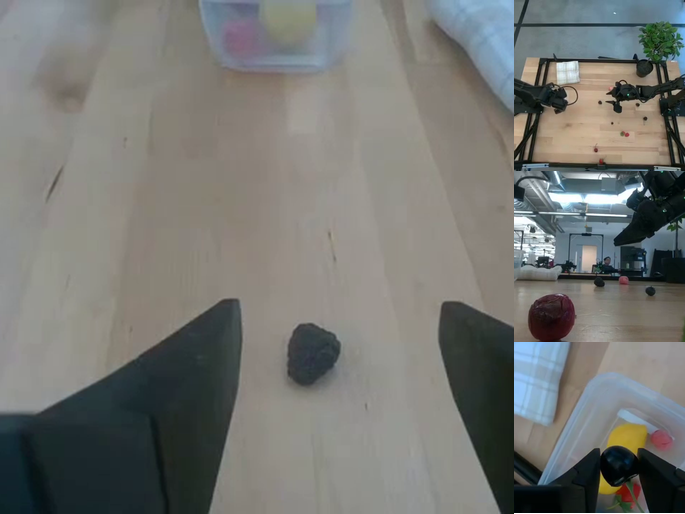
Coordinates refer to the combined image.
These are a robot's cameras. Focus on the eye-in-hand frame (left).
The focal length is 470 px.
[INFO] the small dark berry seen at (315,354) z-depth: 0.208 meters
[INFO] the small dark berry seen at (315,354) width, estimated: 0.022 meters
